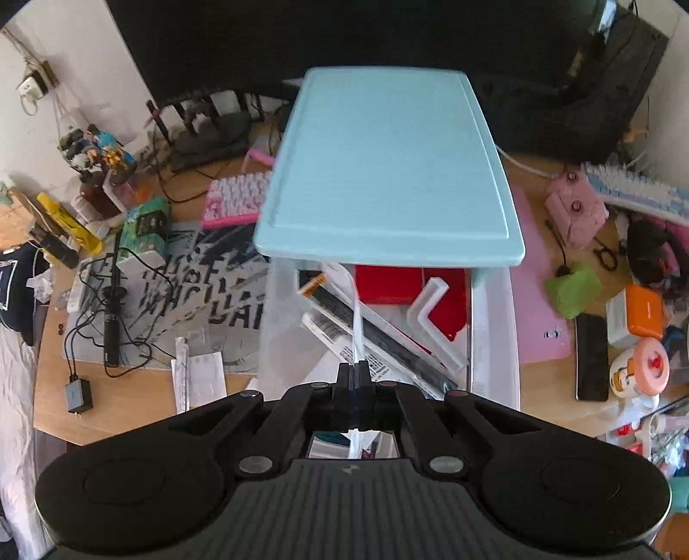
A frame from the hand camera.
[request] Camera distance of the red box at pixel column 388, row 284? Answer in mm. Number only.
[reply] 240
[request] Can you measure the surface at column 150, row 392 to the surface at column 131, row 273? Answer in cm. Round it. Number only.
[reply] 23
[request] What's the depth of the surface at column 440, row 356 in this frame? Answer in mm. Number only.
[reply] 223
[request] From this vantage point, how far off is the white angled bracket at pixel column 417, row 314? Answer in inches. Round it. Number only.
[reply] 9
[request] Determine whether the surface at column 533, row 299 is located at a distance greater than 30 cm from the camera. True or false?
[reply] True.
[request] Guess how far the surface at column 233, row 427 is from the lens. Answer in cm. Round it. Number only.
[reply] 7
